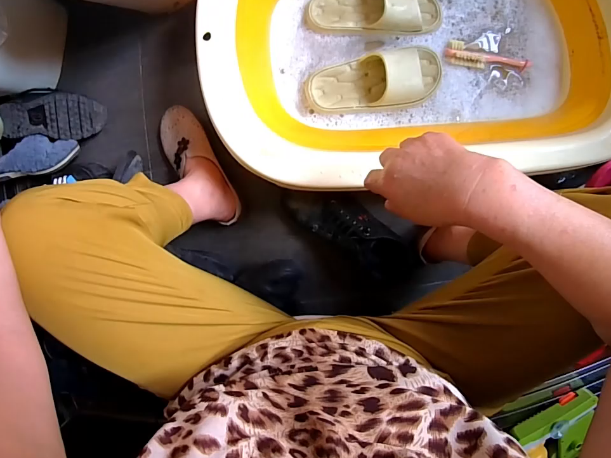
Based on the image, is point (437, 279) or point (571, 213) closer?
point (571, 213)

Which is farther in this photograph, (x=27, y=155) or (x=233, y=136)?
(x=27, y=155)

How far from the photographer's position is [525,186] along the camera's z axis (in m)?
0.258

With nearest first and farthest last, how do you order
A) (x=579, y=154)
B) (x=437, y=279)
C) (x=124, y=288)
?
(x=124, y=288) < (x=579, y=154) < (x=437, y=279)

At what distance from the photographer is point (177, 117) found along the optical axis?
68.6 centimetres

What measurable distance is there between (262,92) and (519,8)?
554 millimetres

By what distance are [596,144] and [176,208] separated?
2.136 feet

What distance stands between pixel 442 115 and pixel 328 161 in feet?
0.912

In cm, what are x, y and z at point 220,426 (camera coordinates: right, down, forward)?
(-6.1, 14.5, 25.3)

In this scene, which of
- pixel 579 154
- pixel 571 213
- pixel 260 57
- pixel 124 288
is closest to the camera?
pixel 571 213

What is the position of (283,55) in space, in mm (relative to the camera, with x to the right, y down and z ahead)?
(-41, -316, 661)

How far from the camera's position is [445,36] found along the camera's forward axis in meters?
0.633

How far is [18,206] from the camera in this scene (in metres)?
0.290

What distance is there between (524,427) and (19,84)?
113.7cm

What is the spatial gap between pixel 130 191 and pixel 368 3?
1.745 ft

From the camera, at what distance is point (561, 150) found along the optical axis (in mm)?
489

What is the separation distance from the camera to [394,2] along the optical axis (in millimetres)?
576

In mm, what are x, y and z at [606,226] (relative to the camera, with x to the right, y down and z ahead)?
(229, 4, 232)

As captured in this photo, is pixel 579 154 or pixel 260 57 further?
pixel 260 57

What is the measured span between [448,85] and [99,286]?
0.644 meters

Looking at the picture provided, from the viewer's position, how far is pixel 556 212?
0.802 ft

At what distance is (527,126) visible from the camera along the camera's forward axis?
594mm

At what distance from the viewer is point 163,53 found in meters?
0.702
